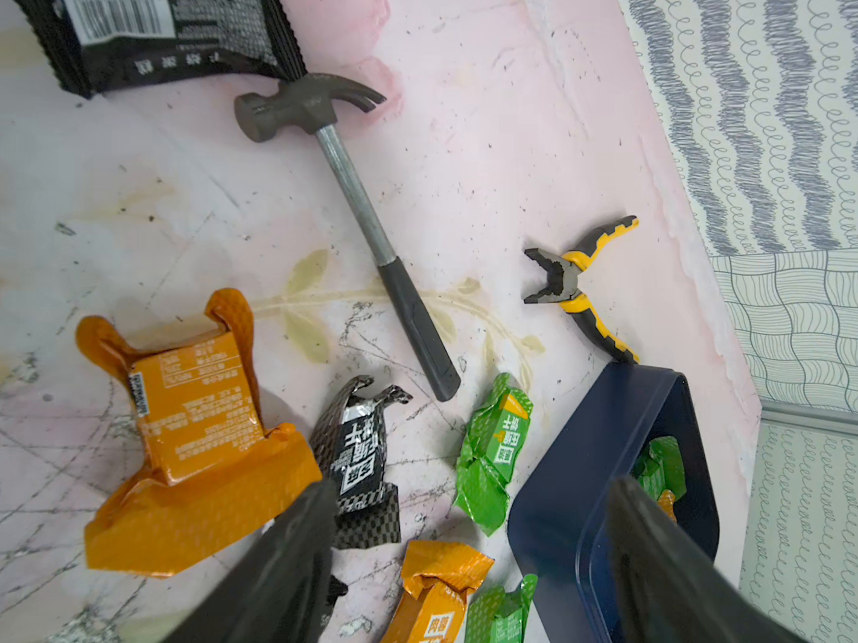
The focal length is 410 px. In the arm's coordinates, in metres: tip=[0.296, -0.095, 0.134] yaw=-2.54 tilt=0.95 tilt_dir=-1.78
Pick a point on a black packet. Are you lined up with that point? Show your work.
Black packet: pixel (136, 20)
Going straight down, the gripper lands at: (291, 426)
Gap right in the image ~ -0.062 m
Gap up in the image ~ 0.130 m
Image right, in the arm's axes = (cos(yaw), sin(yaw)) = (cos(-2.54), sin(-2.54)) = (-0.824, -0.566)
Image up, in the arm's axes = (-sin(yaw), cos(yaw)) = (0.566, -0.824)
Move = gap right * image right + gap up * image up = -0.062 * (-0.824, -0.566) + 0.130 * (0.566, -0.824) = (0.125, -0.072) m
Target = tip + move = (0.296, -0.095) + (0.125, -0.072) = (0.421, -0.167) m
Length of the move = sqrt(0.125**2 + (-0.072)**2) = 0.144 m
Lined up (within 0.02 m)? 0.144 >= 0.02, so no
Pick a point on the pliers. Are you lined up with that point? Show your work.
Pliers: pixel (566, 266)
Going straight down, the gripper lands at: (291, 426)
Gap right in the image ~ 0.191 m
Gap up in the image ~ 0.081 m
Image right, in the arm's axes = (cos(yaw), sin(yaw)) = (cos(-2.54), sin(-2.54)) = (-0.824, -0.566)
Image up, in the arm's axes = (-sin(yaw), cos(yaw)) = (0.566, -0.824)
Move = gap right * image right + gap up * image up = 0.191 * (-0.824, -0.566) + 0.081 * (0.566, -0.824) = (-0.112, -0.175) m
Target = tip + move = (0.296, -0.095) + (-0.112, -0.175) = (0.184, -0.270) m
Length of the move = sqrt((-0.112)**2 + (-0.175)**2) = 0.208 m
Lined up (within 0.02 m)? 0.208 >= 0.02, so no
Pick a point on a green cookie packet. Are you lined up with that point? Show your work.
Green cookie packet: pixel (498, 427)
Going straight down, the gripper lands at: (291, 426)
Gap right in the image ~ 0.115 m
Gap up in the image ~ -0.016 m
Image right, in the arm's axes = (cos(yaw), sin(yaw)) = (cos(-2.54), sin(-2.54)) = (-0.824, -0.566)
Image up, in the arm's axes = (-sin(yaw), cos(yaw)) = (0.566, -0.824)
Move = gap right * image right + gap up * image up = 0.115 * (-0.824, -0.566) + (-0.016) * (0.566, -0.824) = (-0.104, -0.052) m
Target = tip + move = (0.296, -0.095) + (-0.104, -0.052) = (0.192, -0.147) m
Length of the move = sqrt((-0.104)**2 + (-0.052)**2) = 0.116 m
Lined up (within 0.02 m)? 0.116 >= 0.02, so no
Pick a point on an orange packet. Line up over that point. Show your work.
Orange packet: pixel (445, 570)
Going straight down, the gripper lands at: (291, 426)
Gap right in the image ~ 0.079 m
Gap up in the image ~ -0.079 m
Image right, in the arm's axes = (cos(yaw), sin(yaw)) = (cos(-2.54), sin(-2.54)) = (-0.824, -0.566)
Image up, in the arm's axes = (-sin(yaw), cos(yaw)) = (0.566, -0.824)
Move = gap right * image right + gap up * image up = 0.079 * (-0.824, -0.566) + (-0.079) * (0.566, -0.824) = (-0.110, 0.020) m
Target = tip + move = (0.296, -0.095) + (-0.110, 0.020) = (0.186, -0.075) m
Length of the move = sqrt((-0.110)**2 + 0.020**2) = 0.112 m
Lined up before the move (within 0.02 m)? 0.112 >= 0.02, so no
